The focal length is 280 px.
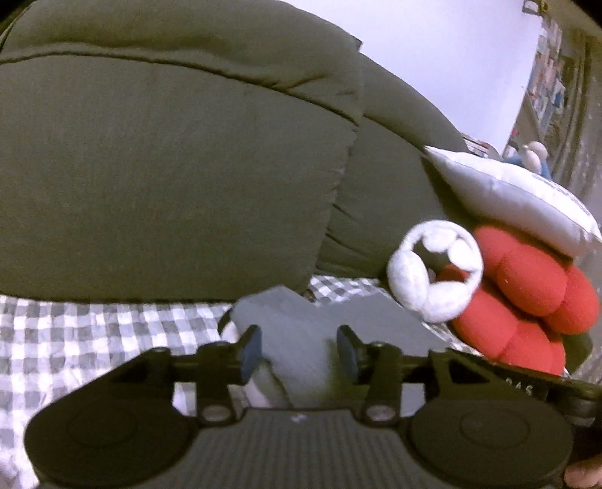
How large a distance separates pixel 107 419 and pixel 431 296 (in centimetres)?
47.1

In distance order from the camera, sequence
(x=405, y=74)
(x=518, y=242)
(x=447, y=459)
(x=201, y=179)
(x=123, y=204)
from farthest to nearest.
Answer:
(x=405, y=74)
(x=518, y=242)
(x=201, y=179)
(x=123, y=204)
(x=447, y=459)

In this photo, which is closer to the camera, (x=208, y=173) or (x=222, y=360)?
(x=222, y=360)

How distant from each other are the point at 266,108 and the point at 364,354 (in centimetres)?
30.0

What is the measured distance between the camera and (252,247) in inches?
12.85

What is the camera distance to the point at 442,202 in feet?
1.751

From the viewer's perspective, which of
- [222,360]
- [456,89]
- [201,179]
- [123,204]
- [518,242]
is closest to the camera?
[222,360]

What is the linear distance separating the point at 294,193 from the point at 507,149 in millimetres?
1196

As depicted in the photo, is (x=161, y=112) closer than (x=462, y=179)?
Yes

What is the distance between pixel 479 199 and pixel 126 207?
0.567 m

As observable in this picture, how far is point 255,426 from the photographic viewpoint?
0.182ft

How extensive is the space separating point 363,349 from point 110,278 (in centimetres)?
25.8

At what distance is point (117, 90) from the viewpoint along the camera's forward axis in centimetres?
19.8

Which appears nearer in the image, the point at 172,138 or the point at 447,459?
the point at 447,459

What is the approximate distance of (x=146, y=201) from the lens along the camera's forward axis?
0.241 m

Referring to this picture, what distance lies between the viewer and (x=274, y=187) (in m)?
0.322

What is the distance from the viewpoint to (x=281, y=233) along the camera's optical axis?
34.5cm

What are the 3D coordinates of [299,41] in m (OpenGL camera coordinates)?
(0.002, 0.305, -0.293)

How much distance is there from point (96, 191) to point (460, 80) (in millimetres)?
1124

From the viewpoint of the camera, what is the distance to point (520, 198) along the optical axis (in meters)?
0.357

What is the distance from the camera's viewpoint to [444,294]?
423mm

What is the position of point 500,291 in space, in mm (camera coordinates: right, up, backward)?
(387, -49, -436)

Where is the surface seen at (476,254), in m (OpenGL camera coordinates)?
(0.314, 0.020, -0.425)
